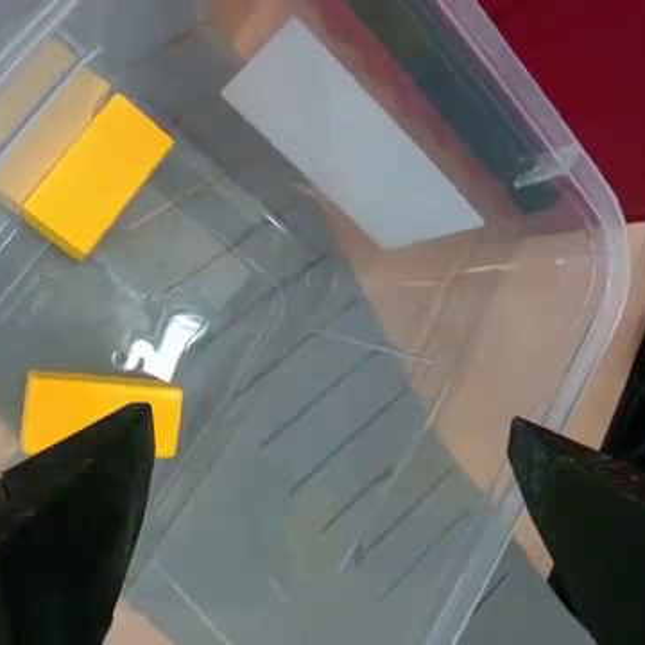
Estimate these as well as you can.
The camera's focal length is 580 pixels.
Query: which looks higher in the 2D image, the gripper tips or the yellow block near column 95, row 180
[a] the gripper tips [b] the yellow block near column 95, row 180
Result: b
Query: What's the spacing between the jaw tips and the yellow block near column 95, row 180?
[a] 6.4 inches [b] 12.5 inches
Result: a
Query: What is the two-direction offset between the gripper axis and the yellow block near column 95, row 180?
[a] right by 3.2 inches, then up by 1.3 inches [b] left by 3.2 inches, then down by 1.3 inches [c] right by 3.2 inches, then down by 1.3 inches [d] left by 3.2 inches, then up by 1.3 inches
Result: d
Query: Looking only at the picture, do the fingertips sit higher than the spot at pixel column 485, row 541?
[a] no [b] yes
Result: b
